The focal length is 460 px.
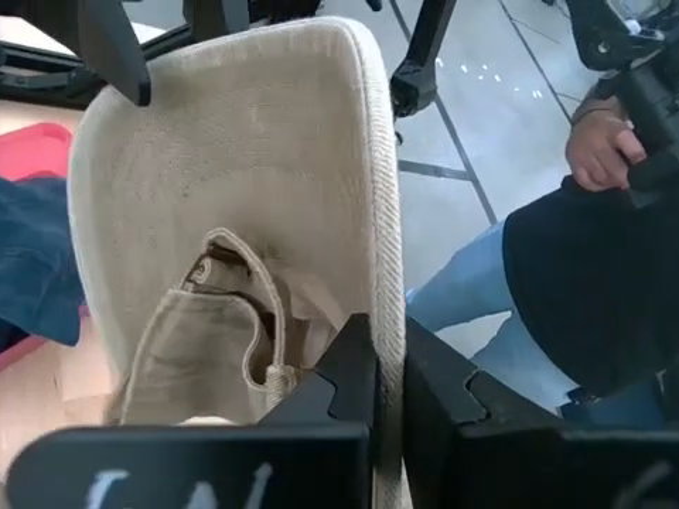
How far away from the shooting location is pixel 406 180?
240.2 centimetres

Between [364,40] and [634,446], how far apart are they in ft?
0.32

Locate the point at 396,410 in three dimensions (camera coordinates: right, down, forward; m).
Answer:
(0.011, 0.029, 0.085)

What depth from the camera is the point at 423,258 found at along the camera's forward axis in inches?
85.84

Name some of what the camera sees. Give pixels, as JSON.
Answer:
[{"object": "person", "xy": [621, 225]}]

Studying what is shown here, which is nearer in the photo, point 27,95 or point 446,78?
point 27,95

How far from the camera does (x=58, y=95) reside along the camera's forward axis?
1.802ft

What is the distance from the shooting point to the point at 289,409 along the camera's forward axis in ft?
0.21

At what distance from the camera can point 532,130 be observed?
3.57 meters

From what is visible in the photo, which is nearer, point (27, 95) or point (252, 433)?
point (252, 433)

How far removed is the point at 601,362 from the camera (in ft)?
2.37

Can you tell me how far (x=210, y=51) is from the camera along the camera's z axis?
0.15 metres

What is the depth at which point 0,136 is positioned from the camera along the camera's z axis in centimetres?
48.6

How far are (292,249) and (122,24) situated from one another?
8.7 cm

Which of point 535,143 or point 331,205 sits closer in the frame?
point 331,205

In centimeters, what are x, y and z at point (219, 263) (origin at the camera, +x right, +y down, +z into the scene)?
(-4.3, 0.3, 16.3)

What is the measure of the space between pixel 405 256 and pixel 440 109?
1322 mm
